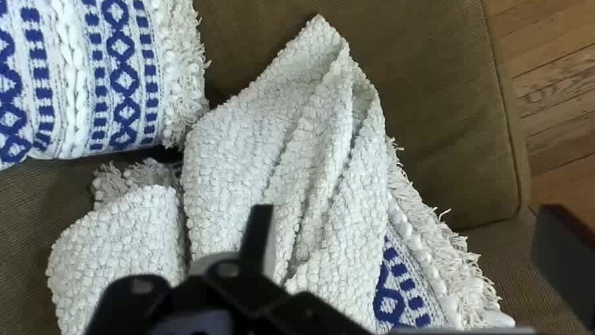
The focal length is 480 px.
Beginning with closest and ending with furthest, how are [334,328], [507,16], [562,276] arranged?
[334,328], [562,276], [507,16]

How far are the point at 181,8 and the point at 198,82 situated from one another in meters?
0.106

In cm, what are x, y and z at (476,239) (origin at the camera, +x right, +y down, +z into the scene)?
(28.7, 11.5, 76.5)

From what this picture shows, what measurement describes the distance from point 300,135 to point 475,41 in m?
0.299

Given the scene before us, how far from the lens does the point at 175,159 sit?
2.496 ft

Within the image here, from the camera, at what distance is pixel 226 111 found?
2.320 feet

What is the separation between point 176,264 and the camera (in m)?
0.554

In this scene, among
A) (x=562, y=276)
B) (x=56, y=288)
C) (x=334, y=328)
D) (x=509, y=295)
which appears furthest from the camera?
(x=509, y=295)

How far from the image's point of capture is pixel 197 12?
733 mm

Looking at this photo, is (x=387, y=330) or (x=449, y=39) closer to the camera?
(x=387, y=330)

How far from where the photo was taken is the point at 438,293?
1.926ft

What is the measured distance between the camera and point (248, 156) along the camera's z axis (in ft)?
2.079

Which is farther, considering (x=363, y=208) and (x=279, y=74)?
(x=279, y=74)

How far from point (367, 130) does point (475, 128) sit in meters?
0.201

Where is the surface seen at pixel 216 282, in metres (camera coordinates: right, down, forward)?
(-0.018, 0.026, 0.110)

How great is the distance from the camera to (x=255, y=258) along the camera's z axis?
0.410 ft

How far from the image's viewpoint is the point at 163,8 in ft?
2.186

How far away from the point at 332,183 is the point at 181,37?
31.0 centimetres

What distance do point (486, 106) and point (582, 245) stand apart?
2.145 ft

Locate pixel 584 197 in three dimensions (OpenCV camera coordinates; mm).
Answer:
(752, 78, 1248)

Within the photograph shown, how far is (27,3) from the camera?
52.3 cm

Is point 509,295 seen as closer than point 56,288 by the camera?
No

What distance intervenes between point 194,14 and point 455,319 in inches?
21.97
